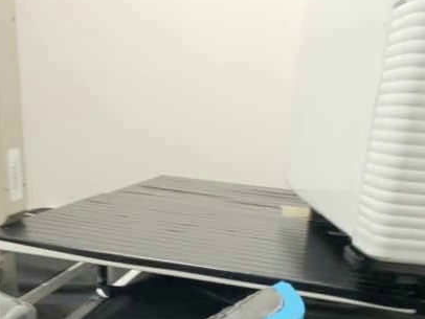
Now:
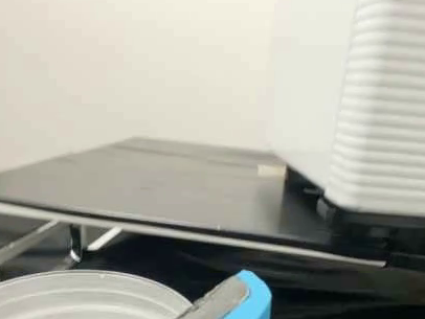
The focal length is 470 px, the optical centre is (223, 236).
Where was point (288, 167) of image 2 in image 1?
[312, 209]
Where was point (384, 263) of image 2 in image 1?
[413, 311]
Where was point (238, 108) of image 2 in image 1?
[261, 147]
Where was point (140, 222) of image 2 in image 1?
[171, 266]
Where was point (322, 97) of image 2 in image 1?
[348, 148]
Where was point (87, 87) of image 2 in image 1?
[115, 128]
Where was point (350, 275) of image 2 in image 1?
[375, 316]
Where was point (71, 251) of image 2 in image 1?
[98, 288]
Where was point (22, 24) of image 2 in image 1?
[56, 69]
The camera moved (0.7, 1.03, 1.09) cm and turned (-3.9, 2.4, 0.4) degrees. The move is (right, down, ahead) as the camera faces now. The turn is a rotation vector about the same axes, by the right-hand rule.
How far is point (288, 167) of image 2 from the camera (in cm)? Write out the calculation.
Match in image 1: (312, 209)
Lens distortion: small
With the camera's turn undone = (312, 209) rotated by (3.9, -2.4, -0.4) degrees = (292, 176)
Disparity in y = 176 - 167 = 9 px, too small to triangulate
Estimated depth ~ 62.1 cm
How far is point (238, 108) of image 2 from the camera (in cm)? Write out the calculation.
Match in image 1: (261, 147)
Lens distortion: small
With the camera's turn undone = (261, 147) rotated by (3.9, -2.4, -0.4) degrees = (241, 113)
Disparity in y = 113 - 108 = 5 px, too small to triangulate
Estimated depth ~ 111.6 cm
